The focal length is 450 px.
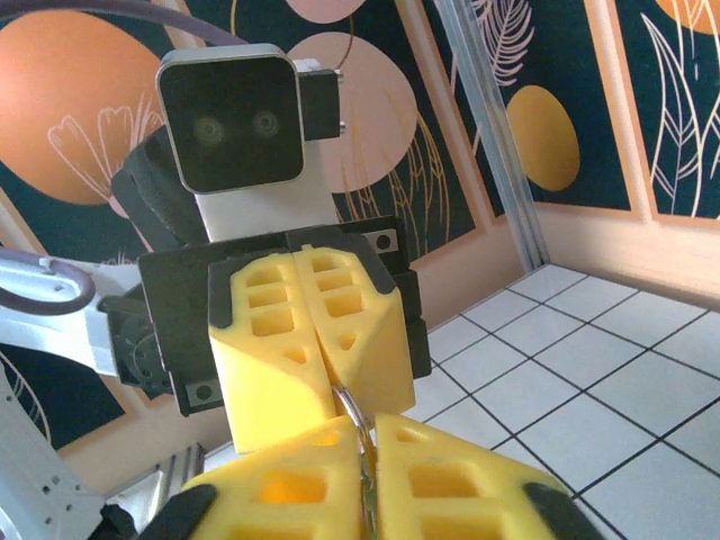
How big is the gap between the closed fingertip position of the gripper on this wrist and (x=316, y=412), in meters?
0.013

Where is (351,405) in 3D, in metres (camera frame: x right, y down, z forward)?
(-0.002, 0.027, 0.091)

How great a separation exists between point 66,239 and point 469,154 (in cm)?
67.7

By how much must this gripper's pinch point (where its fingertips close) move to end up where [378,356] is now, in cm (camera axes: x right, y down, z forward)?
(0.2, -1.5, 1.4)

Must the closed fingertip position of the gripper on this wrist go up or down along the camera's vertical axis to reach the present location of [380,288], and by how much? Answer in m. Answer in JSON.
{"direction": "up", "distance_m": 0.031}

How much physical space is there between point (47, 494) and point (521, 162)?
81.3 cm

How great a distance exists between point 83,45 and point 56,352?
0.531 metres

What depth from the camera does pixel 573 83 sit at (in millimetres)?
614

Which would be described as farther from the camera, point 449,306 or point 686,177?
point 449,306

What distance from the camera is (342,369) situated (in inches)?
3.84

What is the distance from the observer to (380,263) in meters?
0.136

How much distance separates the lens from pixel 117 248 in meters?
0.681

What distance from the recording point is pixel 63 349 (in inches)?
11.02

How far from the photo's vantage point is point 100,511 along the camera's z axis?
0.459 meters

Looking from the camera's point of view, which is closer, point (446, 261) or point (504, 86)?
point (504, 86)

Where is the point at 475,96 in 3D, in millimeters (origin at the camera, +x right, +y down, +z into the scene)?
(202, -312, 774)

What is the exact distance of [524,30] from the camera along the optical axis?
2.122 ft

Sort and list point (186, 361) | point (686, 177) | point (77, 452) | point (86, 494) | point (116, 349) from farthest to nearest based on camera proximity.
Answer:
point (77, 452) > point (686, 177) > point (86, 494) > point (116, 349) > point (186, 361)

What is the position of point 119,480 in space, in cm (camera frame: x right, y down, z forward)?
(-41.2, 35.4, 75.5)

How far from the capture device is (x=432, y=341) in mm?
758

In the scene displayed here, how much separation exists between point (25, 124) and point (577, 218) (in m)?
0.847

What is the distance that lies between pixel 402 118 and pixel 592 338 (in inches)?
18.10

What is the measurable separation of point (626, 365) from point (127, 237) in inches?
28.06

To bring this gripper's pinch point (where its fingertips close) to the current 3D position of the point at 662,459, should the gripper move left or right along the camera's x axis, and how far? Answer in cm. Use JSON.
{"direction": "right", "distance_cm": 27.8}

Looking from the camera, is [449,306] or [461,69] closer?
[461,69]

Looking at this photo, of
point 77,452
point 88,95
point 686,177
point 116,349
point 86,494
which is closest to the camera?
point 116,349

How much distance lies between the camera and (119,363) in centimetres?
26.5
